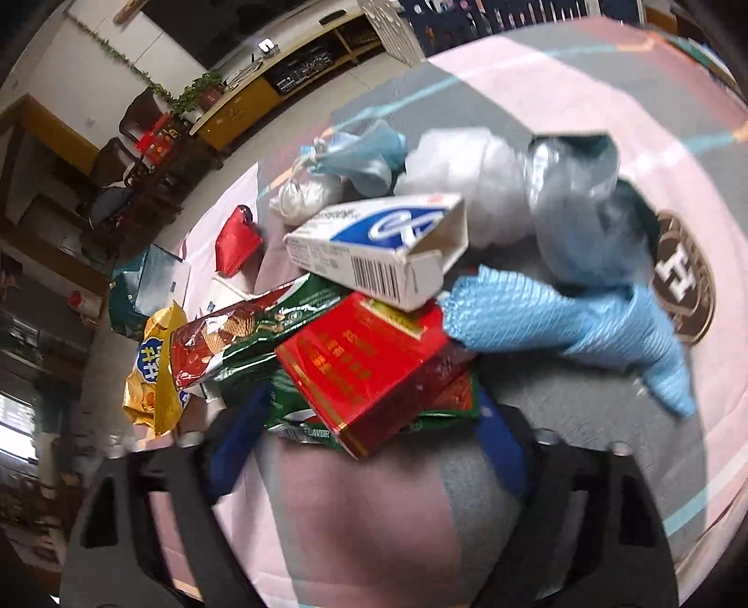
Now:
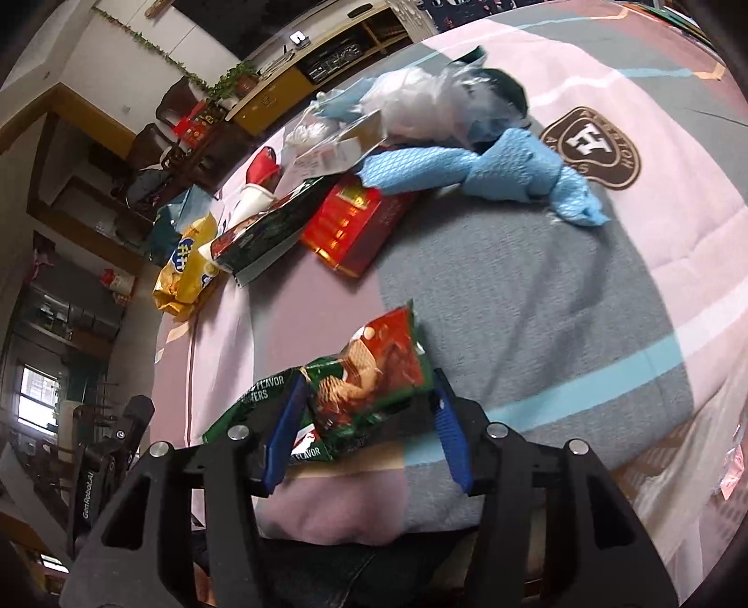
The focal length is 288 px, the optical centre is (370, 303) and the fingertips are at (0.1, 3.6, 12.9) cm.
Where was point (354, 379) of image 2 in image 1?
out of view
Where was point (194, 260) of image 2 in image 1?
[165, 378]
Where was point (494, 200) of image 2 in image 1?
[584, 366]
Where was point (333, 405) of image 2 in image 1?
out of view
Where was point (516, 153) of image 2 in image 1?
[641, 328]
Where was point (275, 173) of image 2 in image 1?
[255, 251]
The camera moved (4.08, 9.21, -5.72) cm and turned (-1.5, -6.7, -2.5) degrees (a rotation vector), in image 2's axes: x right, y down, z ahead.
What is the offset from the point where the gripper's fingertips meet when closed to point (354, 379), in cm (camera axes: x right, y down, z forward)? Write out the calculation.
Same point in image 1: out of view, so can't triangulate
Depth ≈ 11.4 cm
Right of the camera = (x - centre x) × depth / focal length = (354 - 370) × 11.4 / 288 = -0.6 cm
Down from the camera = (y - centre y) × depth / focal length = (379 - 303) × 11.4 / 288 = 3.0 cm
From the fingertips = (right, down, depth) - fingertips = (-0.6, 3.0, 11.4) - (0.1, 3.6, 12.9) = (-0.7, -0.6, -1.5) cm
If I closed now, would that point be between the fingertips? yes
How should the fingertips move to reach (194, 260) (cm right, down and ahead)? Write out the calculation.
Same point in image 1: (165, 378)
Lens distortion: too large to triangulate
Depth ≈ 26.2 cm
Right of the camera ≈ -18.6 cm
Down from the camera ≈ -4.6 cm
From the fingertips = (right, down, depth) - fingertips = (-18.6, -4.6, 26.2) - (0.1, 3.6, 12.9) = (-18.7, -8.2, 13.3) cm
If I closed now, would that point be between the fingertips? no
